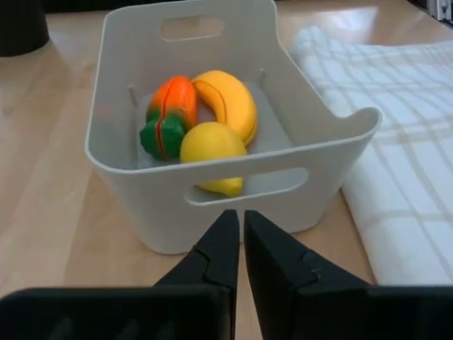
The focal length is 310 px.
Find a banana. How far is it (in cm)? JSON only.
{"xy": [224, 93], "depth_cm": 24.1}
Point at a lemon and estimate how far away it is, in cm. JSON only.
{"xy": [210, 143], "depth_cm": 19.5}
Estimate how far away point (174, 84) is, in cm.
24.9
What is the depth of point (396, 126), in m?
0.233
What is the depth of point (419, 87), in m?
0.279
